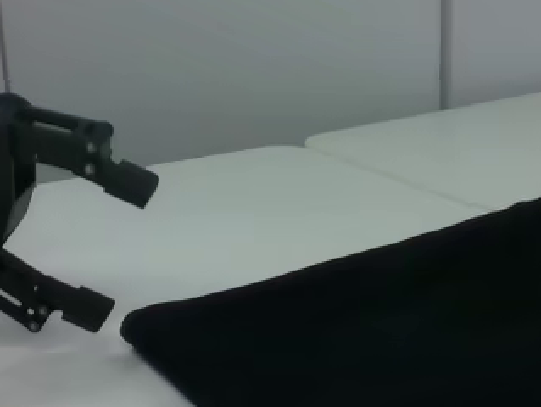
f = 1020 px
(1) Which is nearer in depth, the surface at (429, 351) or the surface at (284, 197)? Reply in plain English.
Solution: Out of the surface at (429, 351) and the surface at (284, 197), closest to the camera is the surface at (429, 351).
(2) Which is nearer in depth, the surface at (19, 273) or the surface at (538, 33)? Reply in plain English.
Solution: Out of the surface at (19, 273) and the surface at (538, 33), closest to the camera is the surface at (19, 273).
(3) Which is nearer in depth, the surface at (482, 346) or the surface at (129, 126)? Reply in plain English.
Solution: Out of the surface at (482, 346) and the surface at (129, 126), closest to the camera is the surface at (482, 346).
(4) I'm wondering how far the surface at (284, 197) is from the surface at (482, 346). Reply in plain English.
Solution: The estimated distance from the surface at (284, 197) to the surface at (482, 346) is 27.3 cm.
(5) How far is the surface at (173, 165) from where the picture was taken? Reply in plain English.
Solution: The range from the camera to the surface at (173, 165) is 79.7 cm.
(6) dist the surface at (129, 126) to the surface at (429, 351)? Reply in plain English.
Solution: Going straight from the surface at (129, 126) to the surface at (429, 351) covers 52.0 cm.
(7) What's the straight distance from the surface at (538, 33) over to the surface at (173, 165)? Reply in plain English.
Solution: Straight-line distance, the surface at (538, 33) to the surface at (173, 165): 42.7 cm.
